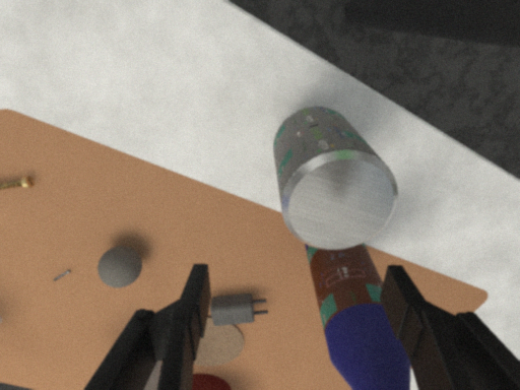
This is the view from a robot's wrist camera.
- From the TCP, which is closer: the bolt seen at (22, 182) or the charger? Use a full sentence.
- From the fingertips, the nearer of the bolt seen at (22, 182) and the charger is the charger.
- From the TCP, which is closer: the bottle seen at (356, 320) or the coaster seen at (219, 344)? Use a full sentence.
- From the fingertips, the nearer of the bottle seen at (356, 320) and the coaster is the bottle.
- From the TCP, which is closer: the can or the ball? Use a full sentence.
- From the fingertips, the nearer of the can and the ball is the can.
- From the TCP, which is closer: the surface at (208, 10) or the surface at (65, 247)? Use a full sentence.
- From the fingertips, the nearer of the surface at (208, 10) and the surface at (65, 247) is the surface at (208, 10).
